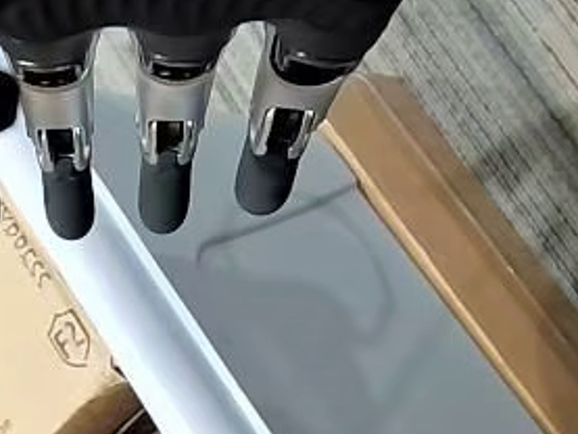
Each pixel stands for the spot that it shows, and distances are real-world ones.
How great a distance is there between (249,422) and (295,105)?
103 millimetres

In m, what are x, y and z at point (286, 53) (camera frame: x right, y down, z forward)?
(-0.001, -0.028, 0.125)

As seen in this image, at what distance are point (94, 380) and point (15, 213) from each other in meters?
0.080

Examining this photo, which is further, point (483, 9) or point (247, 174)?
point (483, 9)

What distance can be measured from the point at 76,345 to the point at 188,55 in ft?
0.565

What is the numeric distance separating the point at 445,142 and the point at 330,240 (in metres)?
0.243

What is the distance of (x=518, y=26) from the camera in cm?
58.0

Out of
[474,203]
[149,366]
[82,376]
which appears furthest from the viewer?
[474,203]

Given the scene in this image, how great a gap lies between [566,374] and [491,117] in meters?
0.213

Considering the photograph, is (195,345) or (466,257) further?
(466,257)

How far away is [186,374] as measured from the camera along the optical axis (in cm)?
19.8

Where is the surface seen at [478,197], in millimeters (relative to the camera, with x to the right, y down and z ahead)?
(141, -11, 566)

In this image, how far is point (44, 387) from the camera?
0.283 meters

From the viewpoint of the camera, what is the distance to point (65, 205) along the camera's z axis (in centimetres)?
16.2

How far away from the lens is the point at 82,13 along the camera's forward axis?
7.9 cm

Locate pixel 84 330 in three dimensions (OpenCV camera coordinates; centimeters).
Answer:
(-8.3, 4.6, 26.1)

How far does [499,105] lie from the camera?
58.9 centimetres

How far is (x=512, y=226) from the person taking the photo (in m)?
0.589

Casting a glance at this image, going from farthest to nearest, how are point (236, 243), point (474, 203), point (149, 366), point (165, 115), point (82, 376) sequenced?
point (474, 203) → point (236, 243) → point (82, 376) → point (149, 366) → point (165, 115)

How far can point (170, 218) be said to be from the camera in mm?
182

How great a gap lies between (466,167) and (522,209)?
55mm

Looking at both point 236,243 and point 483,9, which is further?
point 483,9

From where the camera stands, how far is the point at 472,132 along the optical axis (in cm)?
59.8
